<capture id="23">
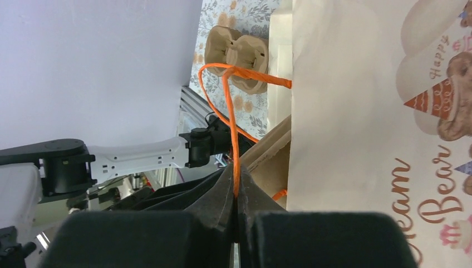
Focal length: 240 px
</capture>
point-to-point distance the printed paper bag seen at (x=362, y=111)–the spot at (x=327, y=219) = 5.5 inches
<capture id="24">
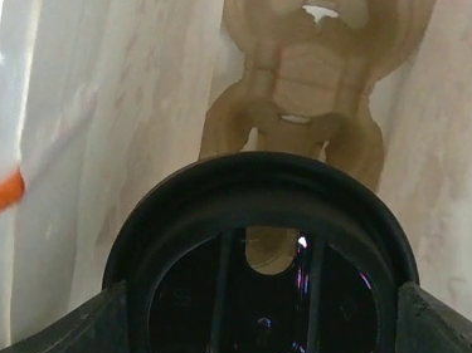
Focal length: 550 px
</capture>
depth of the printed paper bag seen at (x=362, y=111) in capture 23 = 6.0 inches
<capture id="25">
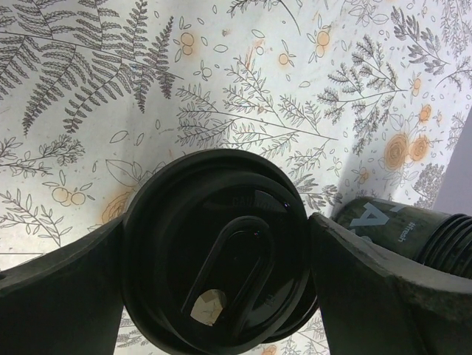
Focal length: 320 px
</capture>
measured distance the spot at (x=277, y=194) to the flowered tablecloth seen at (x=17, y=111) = 5.8 inches
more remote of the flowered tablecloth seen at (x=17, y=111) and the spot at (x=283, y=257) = the flowered tablecloth seen at (x=17, y=111)
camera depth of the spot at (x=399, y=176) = 14.2 inches
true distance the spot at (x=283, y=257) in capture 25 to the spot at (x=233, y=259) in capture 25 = 0.9 inches
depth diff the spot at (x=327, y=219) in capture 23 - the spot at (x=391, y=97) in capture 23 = -4.4 inches
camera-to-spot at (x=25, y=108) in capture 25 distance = 6.7 inches
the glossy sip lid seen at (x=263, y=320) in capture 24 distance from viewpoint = 5.5 inches
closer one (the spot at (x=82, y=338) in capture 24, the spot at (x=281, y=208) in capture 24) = the spot at (x=82, y=338) in capture 24
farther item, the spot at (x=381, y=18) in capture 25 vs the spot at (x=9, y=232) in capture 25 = the spot at (x=381, y=18) in capture 25
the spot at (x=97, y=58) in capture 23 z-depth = 25.5 inches
